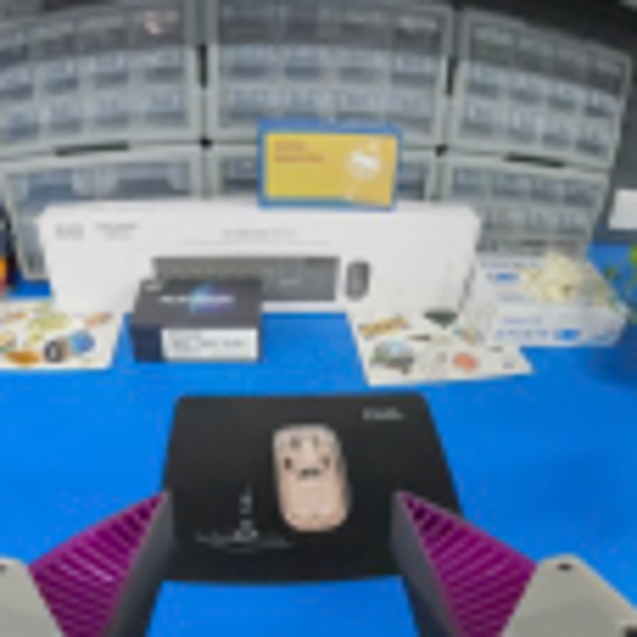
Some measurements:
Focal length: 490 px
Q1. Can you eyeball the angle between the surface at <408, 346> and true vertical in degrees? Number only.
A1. 89

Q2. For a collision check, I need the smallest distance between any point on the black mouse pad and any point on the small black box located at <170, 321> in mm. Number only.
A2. 55

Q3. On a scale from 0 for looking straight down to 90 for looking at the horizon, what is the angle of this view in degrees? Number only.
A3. 54

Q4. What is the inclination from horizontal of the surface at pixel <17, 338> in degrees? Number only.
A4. 2

